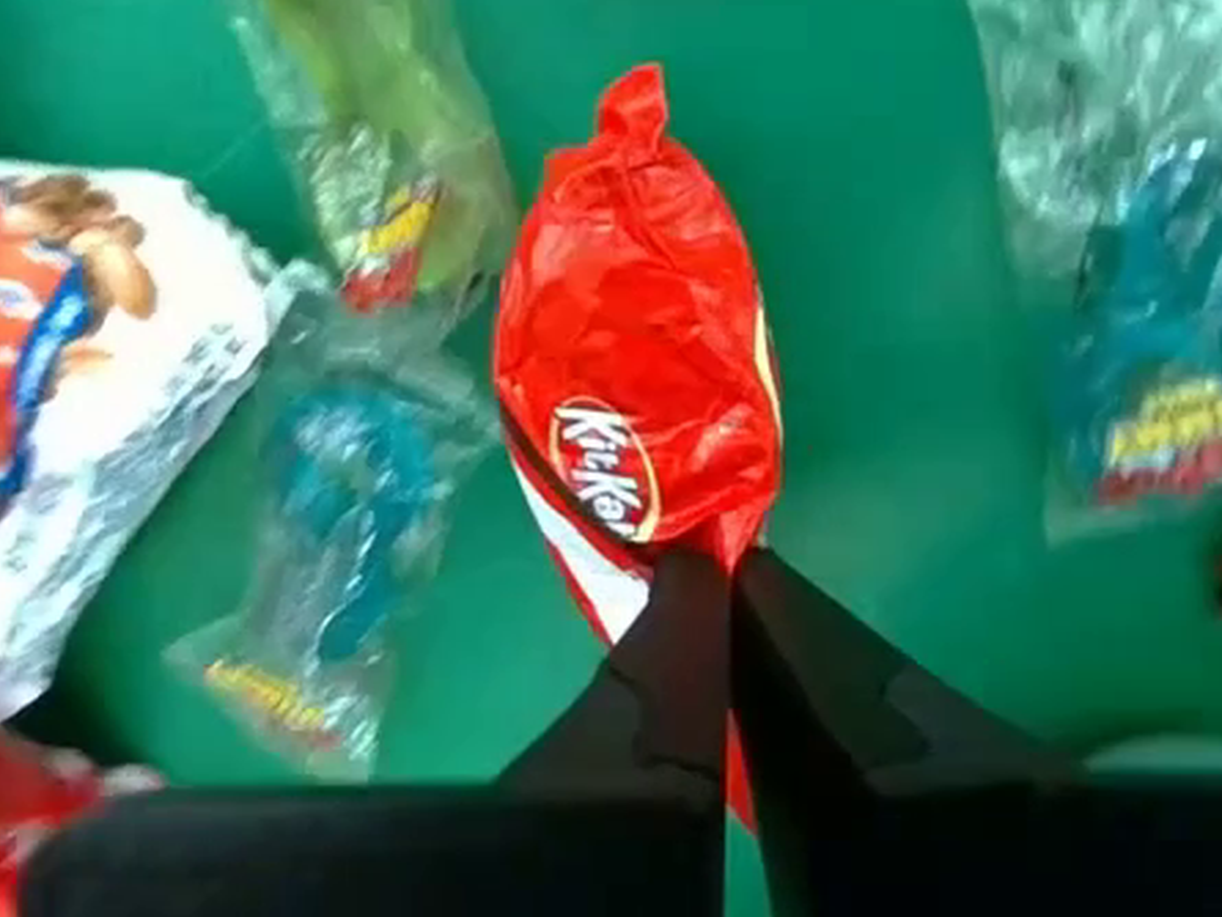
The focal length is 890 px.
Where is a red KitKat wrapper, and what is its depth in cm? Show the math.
Location: (638, 402)
Endpoints: (496, 384), (763, 322)
Span in the image = sqrt((763 - 496)^2 + (384 - 322)^2) = 274 px
Real span ≈ 3.3 cm
Depth = focal length * real span / span in the image = 890 * 3.3 / 274 = 10.7 cm
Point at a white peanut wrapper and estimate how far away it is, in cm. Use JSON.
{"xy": [67, 372], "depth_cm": 10.8}
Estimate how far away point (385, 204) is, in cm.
11.3
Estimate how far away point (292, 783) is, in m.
0.156
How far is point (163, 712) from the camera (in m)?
0.154
